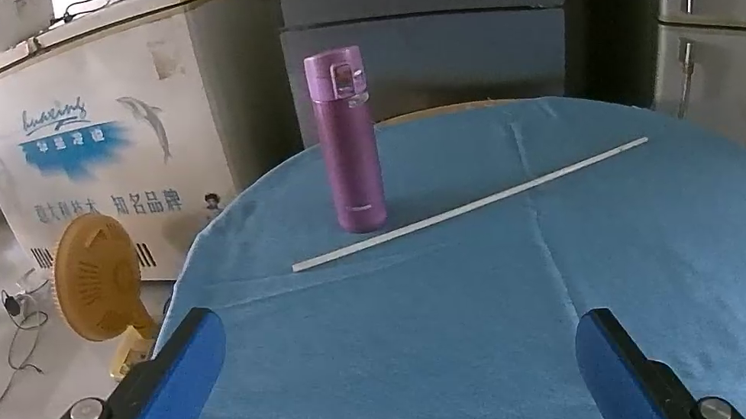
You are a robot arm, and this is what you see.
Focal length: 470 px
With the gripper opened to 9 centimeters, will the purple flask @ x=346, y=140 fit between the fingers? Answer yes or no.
Yes
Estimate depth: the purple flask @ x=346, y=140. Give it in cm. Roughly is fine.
50 centimeters
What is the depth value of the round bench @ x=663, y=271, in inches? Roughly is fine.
17 inches
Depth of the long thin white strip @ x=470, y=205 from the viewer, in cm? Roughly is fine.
58 centimeters
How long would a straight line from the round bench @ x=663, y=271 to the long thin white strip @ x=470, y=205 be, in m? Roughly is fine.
0.25 meters
